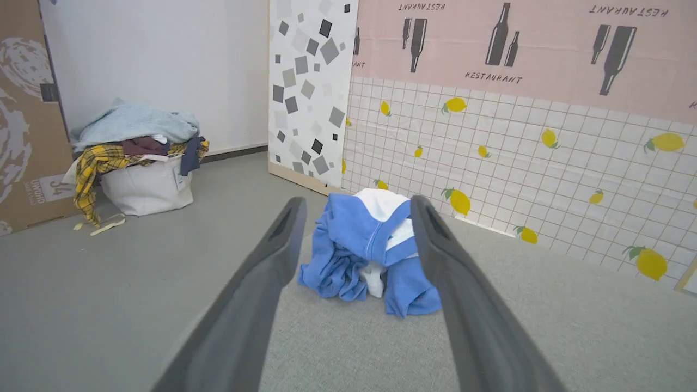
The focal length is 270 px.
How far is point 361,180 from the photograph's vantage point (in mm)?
1262

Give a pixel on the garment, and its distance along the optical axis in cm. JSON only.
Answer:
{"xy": [370, 256], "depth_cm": 30.7}

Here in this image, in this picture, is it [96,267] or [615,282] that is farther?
[96,267]

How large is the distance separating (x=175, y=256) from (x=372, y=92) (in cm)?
96.9

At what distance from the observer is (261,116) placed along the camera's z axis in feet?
6.165

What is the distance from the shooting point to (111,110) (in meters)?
1.021

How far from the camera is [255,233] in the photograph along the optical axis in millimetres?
1086

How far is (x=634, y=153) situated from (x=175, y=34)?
1894mm

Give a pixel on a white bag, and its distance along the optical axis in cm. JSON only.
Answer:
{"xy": [145, 184], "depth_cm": 106.2}

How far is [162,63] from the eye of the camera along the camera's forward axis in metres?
1.314

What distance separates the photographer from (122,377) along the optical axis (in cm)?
56.0

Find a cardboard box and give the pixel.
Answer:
(24, 119)

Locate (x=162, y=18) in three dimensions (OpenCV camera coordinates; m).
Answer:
(-0.880, -0.811, 1.241)

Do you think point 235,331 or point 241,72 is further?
point 241,72

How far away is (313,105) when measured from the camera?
1.291m

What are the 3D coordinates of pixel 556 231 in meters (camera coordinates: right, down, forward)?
(0.703, 0.149, 0.871)

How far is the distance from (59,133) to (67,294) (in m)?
0.586

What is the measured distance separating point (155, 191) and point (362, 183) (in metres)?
0.887

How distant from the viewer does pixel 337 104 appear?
3.977 ft

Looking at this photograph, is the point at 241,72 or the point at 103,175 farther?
the point at 241,72
